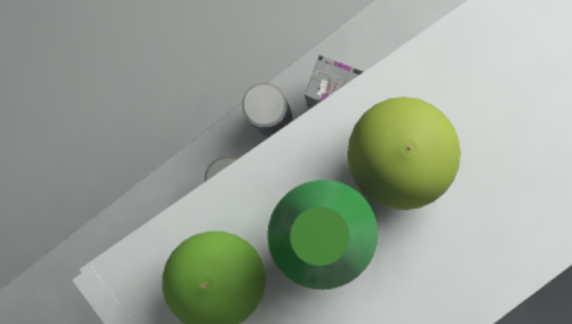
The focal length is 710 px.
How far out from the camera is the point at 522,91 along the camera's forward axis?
0.543 meters

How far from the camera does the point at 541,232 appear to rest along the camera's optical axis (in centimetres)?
53.2

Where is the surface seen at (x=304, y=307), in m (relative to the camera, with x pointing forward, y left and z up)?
(0.541, -0.014, -0.111)

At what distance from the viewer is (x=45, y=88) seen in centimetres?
216.0

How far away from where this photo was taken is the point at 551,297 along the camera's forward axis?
0.761 metres

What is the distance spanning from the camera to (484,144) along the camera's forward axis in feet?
1.776

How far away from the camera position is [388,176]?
475 mm

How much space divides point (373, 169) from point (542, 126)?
0.159 metres

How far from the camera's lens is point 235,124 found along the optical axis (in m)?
1.192

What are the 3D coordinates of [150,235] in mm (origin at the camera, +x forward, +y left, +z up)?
(555, 100, -56)

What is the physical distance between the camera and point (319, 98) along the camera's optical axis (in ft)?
3.313

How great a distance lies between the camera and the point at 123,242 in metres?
0.556

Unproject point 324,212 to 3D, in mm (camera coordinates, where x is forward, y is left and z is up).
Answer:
(363, -20, -26)
